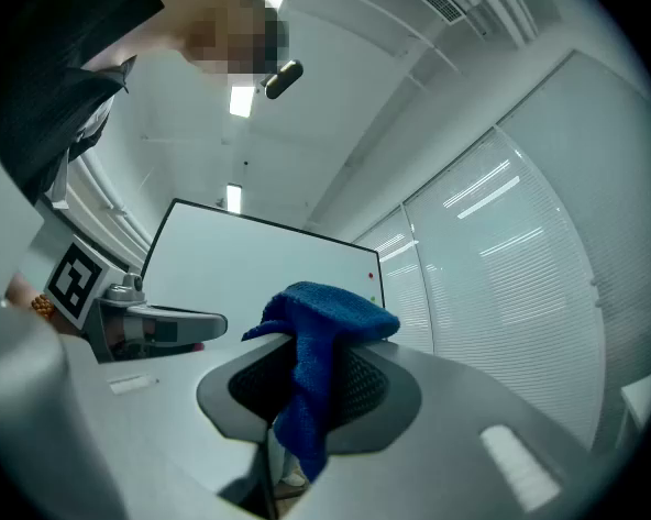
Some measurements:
Operator: Looking at this photo, what's the depth of the blue cloth at pixel (x=318, y=346)? Roughly is fine. Use a full sentence.
Robot: The range from the camera to the blue cloth at pixel (x=318, y=346) is 9 cm.
Operator: How far is the point at (x=275, y=291) from where the picture was taken? Roughly is fine. Use a full sentence.
Robot: The distance between the lens and the point at (x=275, y=291) is 65 cm.
Operator: Is the point at (x=251, y=317) nearer to the camera than the point at (x=335, y=328), or the other way round? Use a full sentence.
Robot: The nearer to the camera, of the point at (x=335, y=328) and the point at (x=251, y=317), is the point at (x=335, y=328).
Operator: The point at (x=276, y=264) or the point at (x=245, y=292), farther from camera? Use a full sentence.
Robot: Between the point at (x=245, y=292) and the point at (x=276, y=264), the one that lies farther from the camera is the point at (x=276, y=264).
Operator: how far apart the point at (x=245, y=292) and the blue cloth at pixel (x=318, y=346)
Roughly is fine. Use a full sentence.
Robot: Taking depth into account, the point at (x=245, y=292) and the blue cloth at pixel (x=318, y=346) are 59 cm apart.
Operator: Which object has the greater depth, the point at (x=251, y=303) or the point at (x=294, y=335)? Use a full sentence.
Robot: Of the point at (x=251, y=303) and the point at (x=294, y=335), the more distant from the viewpoint is the point at (x=251, y=303).
